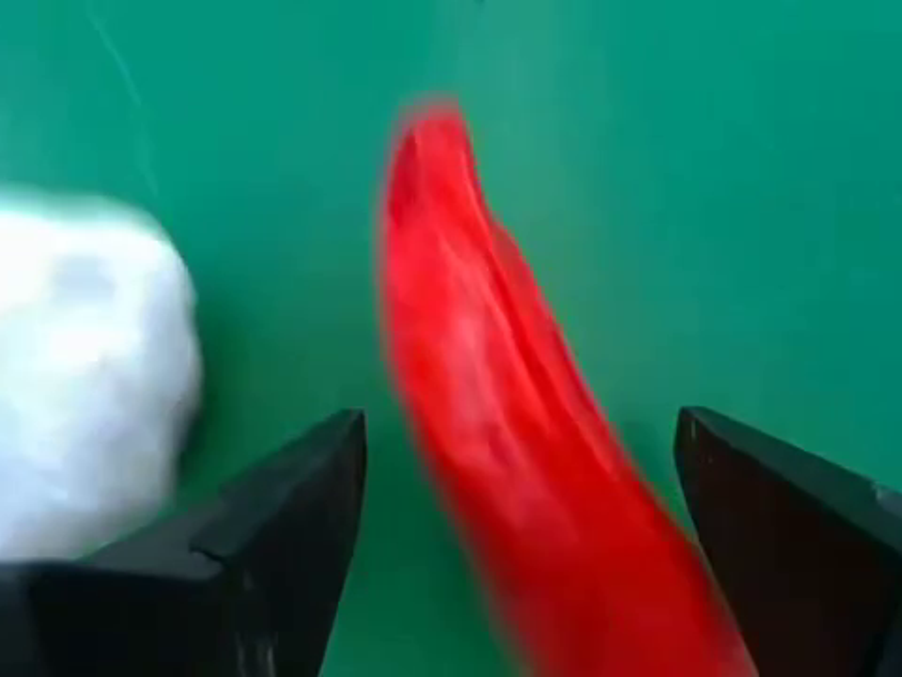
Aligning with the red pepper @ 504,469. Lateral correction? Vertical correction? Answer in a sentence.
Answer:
Aiming the tool tip at the red pepper @ 504,469 without moving forward requires 0.2 cm to the left and 0.4 cm down.
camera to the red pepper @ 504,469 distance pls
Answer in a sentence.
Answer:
Looking through the camera, the red pepper @ 504,469 is about 10.9 cm away.
